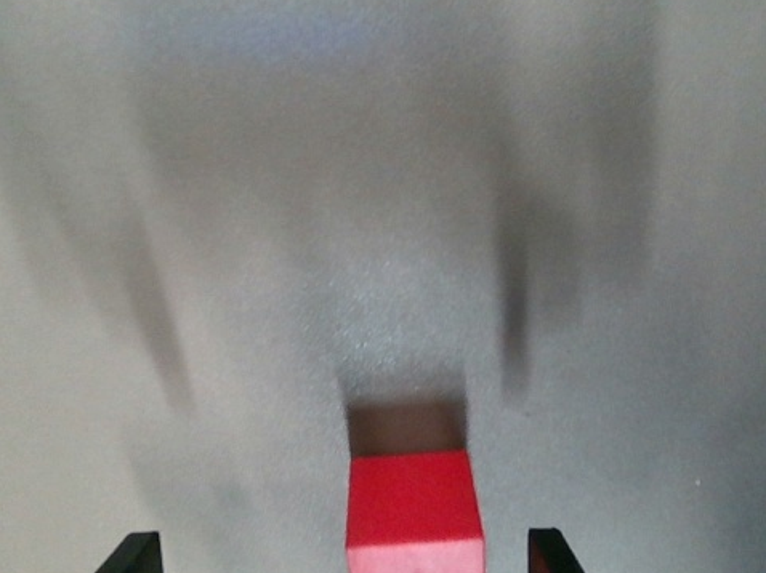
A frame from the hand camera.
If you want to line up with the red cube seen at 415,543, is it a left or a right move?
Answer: Right
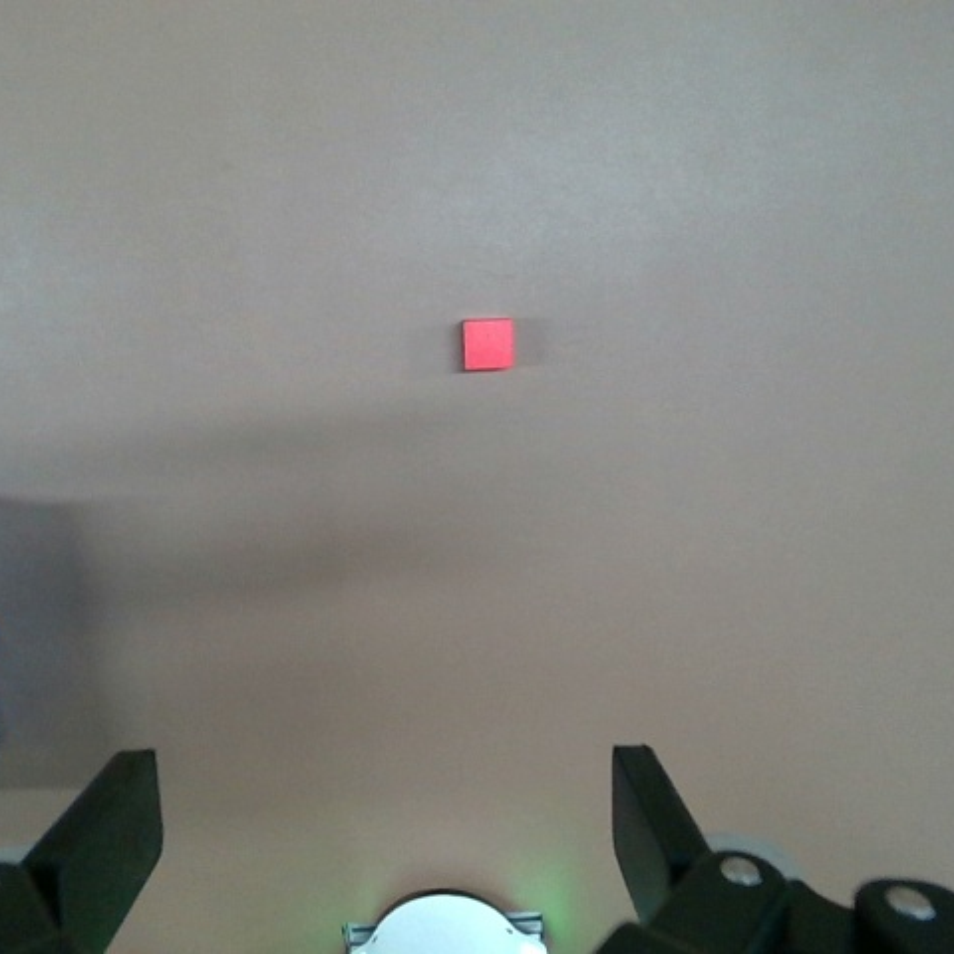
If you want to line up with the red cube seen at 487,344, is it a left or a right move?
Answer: Right
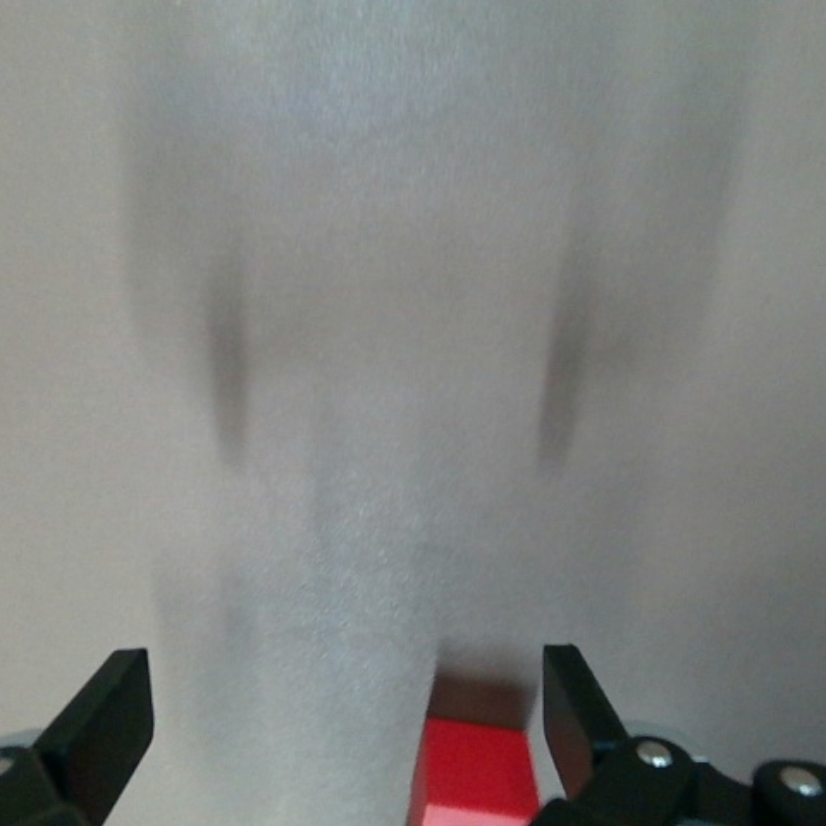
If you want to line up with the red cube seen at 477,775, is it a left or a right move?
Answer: Right
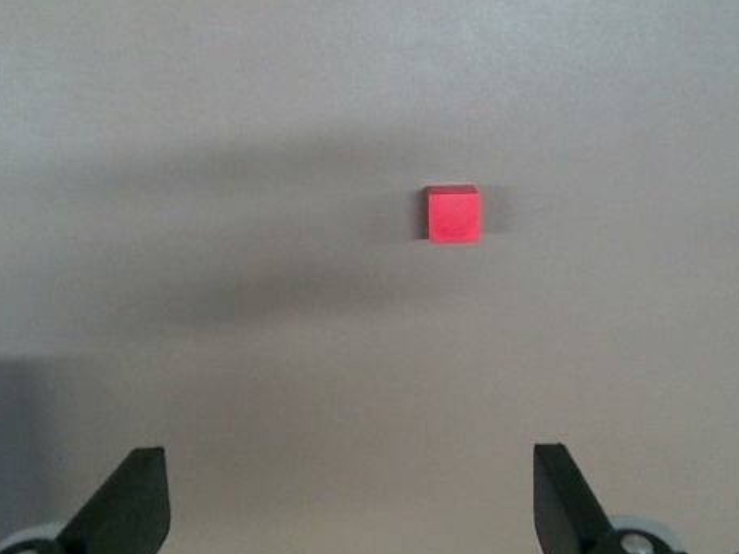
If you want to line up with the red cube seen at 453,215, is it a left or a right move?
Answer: Right
